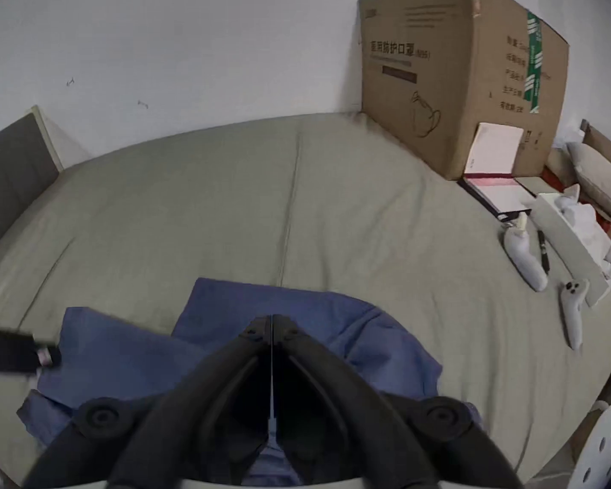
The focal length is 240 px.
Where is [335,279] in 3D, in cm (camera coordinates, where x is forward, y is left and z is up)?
(33.7, -4.3, -4.8)

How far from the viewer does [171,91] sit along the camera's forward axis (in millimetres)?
720

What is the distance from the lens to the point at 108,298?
294mm

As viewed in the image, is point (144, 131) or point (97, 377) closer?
point (97, 377)

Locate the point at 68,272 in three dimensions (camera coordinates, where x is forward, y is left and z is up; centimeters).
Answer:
(31.9, 46.0, -7.3)

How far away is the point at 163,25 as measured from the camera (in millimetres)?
524

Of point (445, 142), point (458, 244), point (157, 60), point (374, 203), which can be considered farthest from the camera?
point (157, 60)

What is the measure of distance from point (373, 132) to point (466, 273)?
0.587 meters

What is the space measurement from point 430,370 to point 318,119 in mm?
870

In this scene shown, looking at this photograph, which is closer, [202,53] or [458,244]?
[458,244]

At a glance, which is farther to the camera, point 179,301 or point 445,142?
point 445,142

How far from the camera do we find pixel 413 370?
0.778 ft

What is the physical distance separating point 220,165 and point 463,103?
620 millimetres

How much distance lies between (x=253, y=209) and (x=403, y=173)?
0.366m

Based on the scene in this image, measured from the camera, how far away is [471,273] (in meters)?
0.335

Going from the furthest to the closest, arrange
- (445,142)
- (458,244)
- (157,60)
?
1. (157,60)
2. (445,142)
3. (458,244)

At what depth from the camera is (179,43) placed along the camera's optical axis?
1.952 feet

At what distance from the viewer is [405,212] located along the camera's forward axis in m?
0.440

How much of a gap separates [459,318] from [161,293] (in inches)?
16.60

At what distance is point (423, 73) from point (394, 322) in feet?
2.015

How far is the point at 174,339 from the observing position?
257 mm

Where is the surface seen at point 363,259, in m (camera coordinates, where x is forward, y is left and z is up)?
(0.360, -0.087, -0.022)

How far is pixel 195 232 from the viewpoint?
0.404 metres
